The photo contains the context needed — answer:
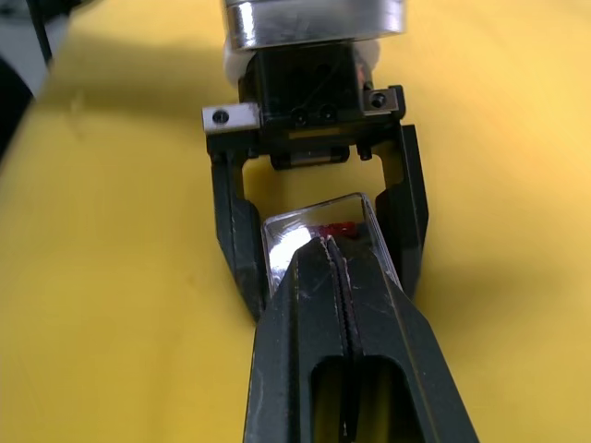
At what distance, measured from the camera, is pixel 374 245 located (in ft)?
0.382

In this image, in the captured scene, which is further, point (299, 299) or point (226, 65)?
point (226, 65)

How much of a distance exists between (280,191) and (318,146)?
2.7 cm

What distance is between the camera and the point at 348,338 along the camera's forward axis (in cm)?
6.1

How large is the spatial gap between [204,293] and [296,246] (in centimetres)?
4.2

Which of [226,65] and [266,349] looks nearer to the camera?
[266,349]

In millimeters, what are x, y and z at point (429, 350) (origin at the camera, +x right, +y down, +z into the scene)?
(23, 22, 61)

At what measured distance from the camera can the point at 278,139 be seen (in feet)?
0.465

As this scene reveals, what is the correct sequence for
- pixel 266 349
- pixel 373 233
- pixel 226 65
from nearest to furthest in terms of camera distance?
pixel 266 349 < pixel 373 233 < pixel 226 65

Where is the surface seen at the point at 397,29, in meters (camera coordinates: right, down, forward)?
(0.027, -0.051, 0.097)

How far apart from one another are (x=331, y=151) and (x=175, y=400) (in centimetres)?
11.6

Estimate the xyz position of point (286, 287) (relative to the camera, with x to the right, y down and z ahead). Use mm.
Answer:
(-2, 14, 73)

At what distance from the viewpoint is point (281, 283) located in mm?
77

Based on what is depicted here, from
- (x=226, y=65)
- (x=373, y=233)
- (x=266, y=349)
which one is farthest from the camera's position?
(x=226, y=65)

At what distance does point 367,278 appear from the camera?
0.240 ft

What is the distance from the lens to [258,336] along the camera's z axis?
6.5 centimetres

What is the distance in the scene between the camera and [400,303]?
0.068m

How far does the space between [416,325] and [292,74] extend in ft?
0.319

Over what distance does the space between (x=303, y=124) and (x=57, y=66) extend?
20.6 centimetres

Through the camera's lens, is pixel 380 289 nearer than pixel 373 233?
Yes

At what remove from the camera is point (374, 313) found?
0.065 m

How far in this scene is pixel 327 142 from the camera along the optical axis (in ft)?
0.498

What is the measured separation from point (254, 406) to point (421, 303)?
93 millimetres
